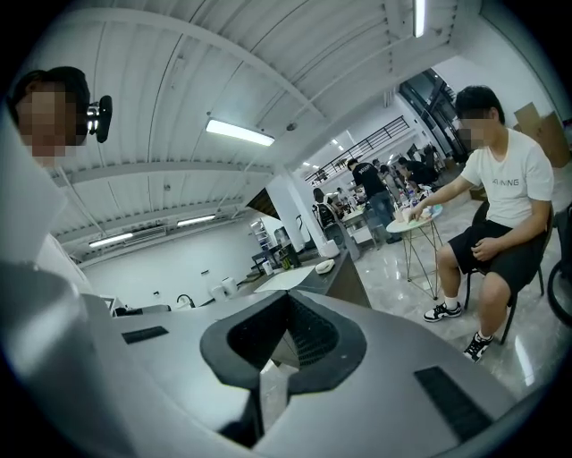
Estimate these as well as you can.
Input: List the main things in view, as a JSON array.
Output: ["gripper", "seated person", "chair", "small round table", "group of people", "ceiling lights", "faucet", "cardboard", "railing"]
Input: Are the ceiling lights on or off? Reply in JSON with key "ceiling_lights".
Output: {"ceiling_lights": "on"}
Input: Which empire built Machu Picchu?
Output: The Inca Empire
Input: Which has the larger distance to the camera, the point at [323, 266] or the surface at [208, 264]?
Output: the surface at [208, 264]
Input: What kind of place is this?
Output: A large white indoor workspace
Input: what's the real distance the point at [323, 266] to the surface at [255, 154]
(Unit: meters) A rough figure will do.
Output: ~2.9 m
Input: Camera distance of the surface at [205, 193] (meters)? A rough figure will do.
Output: ~3.2 m
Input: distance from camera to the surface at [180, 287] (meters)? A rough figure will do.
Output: ~3.4 m
